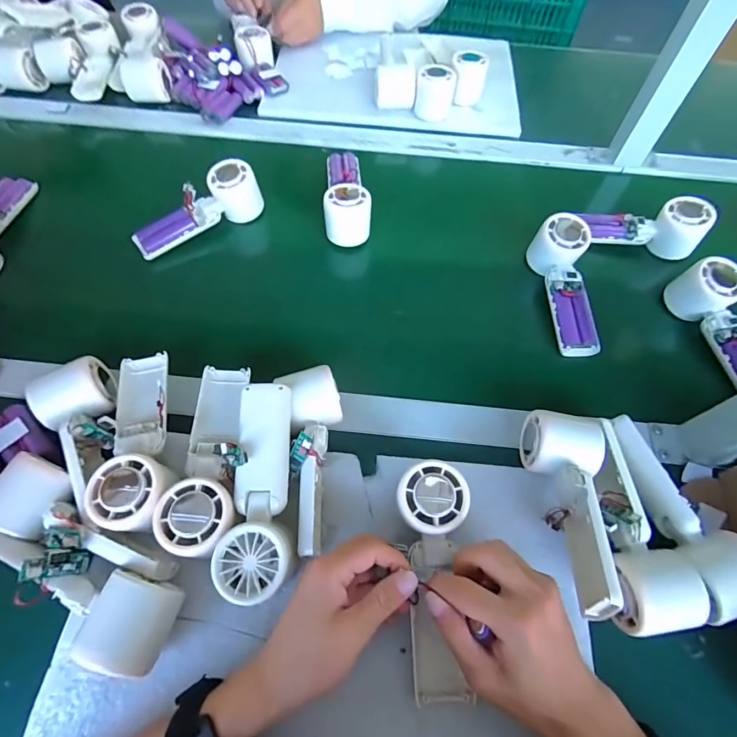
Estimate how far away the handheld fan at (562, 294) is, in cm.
49.2
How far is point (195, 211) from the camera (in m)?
0.499
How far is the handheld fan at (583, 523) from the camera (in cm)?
34.9
